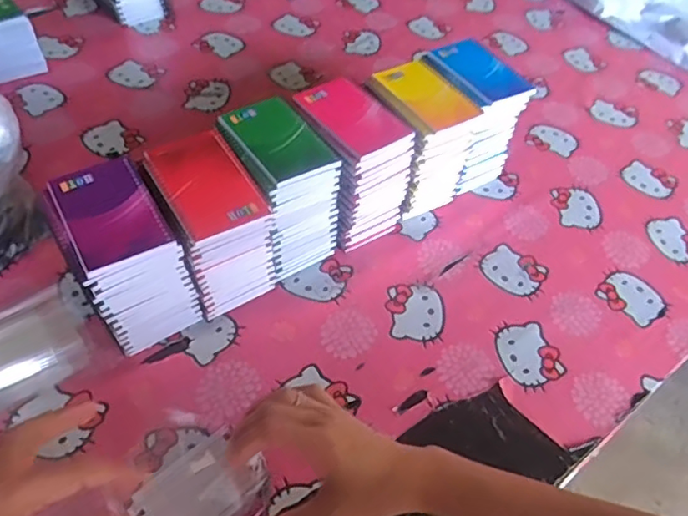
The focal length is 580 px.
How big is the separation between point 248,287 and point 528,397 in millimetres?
342

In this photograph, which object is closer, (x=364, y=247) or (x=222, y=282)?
(x=222, y=282)

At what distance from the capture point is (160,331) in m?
0.656

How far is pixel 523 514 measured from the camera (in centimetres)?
40.9

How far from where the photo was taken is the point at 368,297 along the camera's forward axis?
71.3 centimetres

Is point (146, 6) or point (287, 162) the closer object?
point (287, 162)

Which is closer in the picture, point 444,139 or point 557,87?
point 444,139

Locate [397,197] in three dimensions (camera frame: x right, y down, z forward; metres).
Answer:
(0.070, -0.078, 0.746)

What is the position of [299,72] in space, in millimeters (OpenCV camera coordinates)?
(-79, -328, 1023)

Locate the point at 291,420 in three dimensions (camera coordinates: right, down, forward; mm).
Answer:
(-37, 115, 410)

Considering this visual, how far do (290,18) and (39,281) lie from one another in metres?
0.715

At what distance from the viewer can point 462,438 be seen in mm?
611

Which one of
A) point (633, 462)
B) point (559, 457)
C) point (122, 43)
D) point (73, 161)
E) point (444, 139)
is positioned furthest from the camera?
point (633, 462)

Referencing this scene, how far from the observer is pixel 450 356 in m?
0.669

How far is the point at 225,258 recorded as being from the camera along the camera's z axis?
603mm

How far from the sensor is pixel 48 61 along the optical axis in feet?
3.209

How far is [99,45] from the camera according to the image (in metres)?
1.037

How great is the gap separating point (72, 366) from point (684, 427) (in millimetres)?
1726

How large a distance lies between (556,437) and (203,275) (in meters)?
0.414

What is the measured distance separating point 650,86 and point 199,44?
85.8 cm

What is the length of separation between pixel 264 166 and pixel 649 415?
1524 mm

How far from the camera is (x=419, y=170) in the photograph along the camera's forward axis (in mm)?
722

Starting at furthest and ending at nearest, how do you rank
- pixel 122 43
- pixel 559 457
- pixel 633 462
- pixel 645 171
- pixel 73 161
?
pixel 633 462, pixel 122 43, pixel 645 171, pixel 73 161, pixel 559 457
